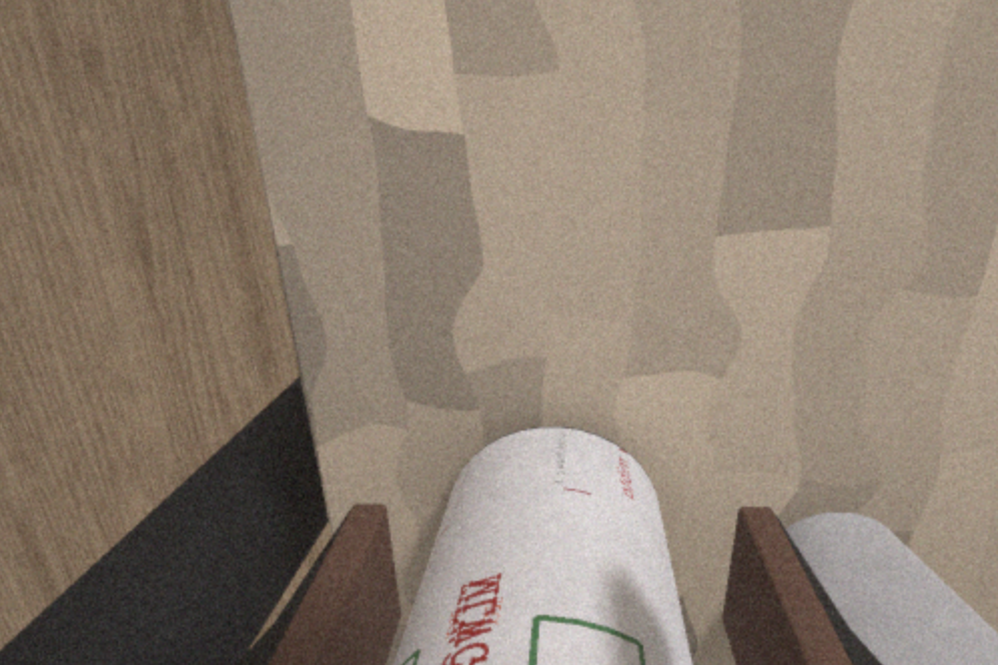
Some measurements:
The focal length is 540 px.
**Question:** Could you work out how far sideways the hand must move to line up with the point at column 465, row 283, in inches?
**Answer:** Measured sideways from the fingers, the position of the point at column 465, row 283 is 1.2 in to the left.

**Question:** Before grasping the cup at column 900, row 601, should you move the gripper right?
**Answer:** yes

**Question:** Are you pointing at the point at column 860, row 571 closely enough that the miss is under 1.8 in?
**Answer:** no

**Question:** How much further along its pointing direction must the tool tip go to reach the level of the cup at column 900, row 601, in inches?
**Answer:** The cup at column 900, row 601 lies ahead of the gripper tips, along the gripper axis, by 1.6 in.

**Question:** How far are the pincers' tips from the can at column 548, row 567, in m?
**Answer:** Distance from the claw tips to the can at column 548, row 567 is estimated at 0.034 m.

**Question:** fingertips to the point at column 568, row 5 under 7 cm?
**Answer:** no

